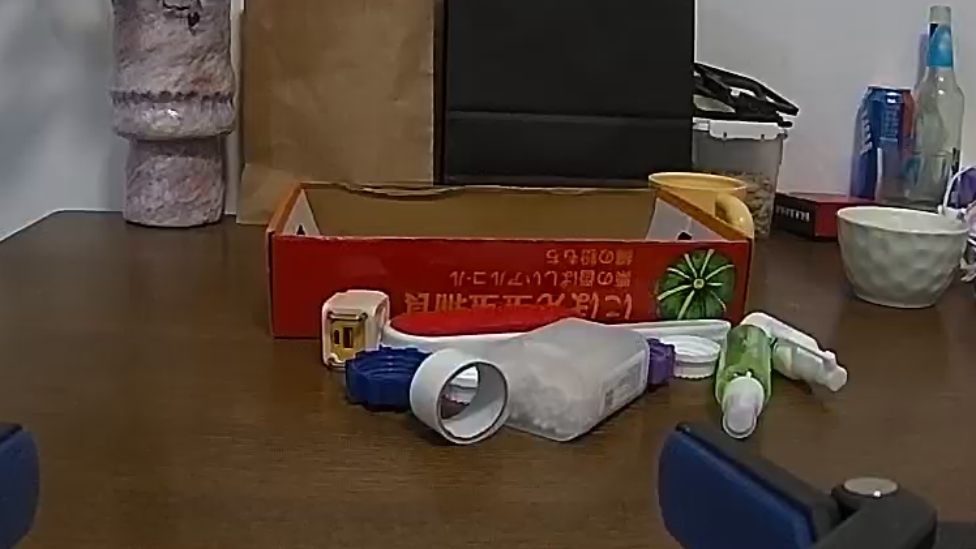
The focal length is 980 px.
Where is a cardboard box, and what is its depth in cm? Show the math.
Location: (606, 253)
Opposite edges: (269, 260), (750, 260)
Size in pixels = 750 - 269 = 481 px
Actual size ≈ 33.3 cm
Depth = focal length × actual size / size in pixels = 980 × 33.3 / 481 = 67.8 cm
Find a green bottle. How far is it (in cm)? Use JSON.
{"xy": [744, 365], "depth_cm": 51.8}
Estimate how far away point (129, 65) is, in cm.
98.4
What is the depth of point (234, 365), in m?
0.598
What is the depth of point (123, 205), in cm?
104.2
